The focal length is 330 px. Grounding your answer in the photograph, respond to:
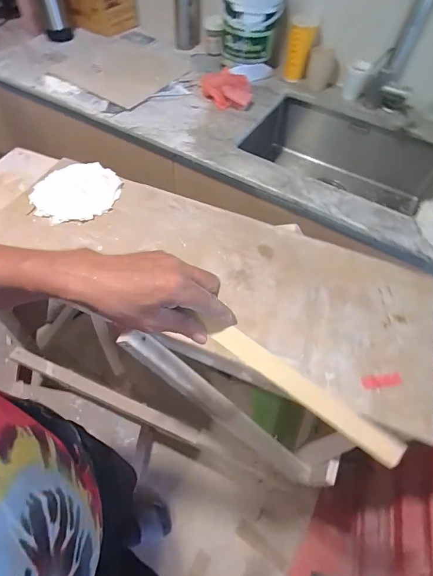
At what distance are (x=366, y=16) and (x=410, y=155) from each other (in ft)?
1.907

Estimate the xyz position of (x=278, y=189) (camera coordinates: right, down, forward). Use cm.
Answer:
(14.5, -23.4, 76.5)

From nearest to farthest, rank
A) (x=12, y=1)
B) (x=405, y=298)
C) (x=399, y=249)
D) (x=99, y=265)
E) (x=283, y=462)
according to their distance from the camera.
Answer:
(x=99, y=265) → (x=405, y=298) → (x=399, y=249) → (x=283, y=462) → (x=12, y=1)

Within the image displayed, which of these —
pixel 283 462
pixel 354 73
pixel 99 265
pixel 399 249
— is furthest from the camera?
pixel 354 73

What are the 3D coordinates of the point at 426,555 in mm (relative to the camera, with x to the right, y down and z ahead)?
(415, 525, 704)

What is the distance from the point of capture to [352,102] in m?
0.910

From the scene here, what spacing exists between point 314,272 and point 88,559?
52.8 centimetres

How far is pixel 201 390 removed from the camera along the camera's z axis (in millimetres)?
636

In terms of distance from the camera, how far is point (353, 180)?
3.595 ft

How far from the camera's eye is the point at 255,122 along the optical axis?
2.781 feet

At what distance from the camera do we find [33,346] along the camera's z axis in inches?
42.83

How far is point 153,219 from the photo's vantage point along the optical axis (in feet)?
2.273

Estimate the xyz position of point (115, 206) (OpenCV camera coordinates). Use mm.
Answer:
(-216, -177, 691)

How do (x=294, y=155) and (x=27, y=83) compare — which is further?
(x=294, y=155)

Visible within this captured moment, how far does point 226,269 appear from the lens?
0.613m

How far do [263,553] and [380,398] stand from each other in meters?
0.934

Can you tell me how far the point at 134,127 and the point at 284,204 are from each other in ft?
1.442

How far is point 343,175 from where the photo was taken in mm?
1093

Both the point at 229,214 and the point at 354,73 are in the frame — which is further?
the point at 354,73

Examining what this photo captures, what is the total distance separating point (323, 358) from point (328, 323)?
0.201 feet

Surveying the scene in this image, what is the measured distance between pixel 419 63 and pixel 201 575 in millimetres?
1615

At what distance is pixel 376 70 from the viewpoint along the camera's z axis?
2.829 feet

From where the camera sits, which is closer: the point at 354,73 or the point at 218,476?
the point at 354,73
